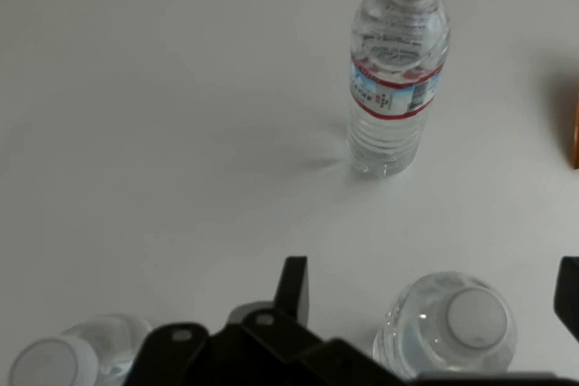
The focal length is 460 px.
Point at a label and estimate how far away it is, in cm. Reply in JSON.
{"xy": [391, 100], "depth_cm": 30.7}
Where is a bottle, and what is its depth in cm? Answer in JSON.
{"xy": [400, 27], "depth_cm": 26.5}
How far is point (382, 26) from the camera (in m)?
0.266
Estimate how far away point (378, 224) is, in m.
0.402
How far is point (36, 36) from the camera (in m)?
0.466
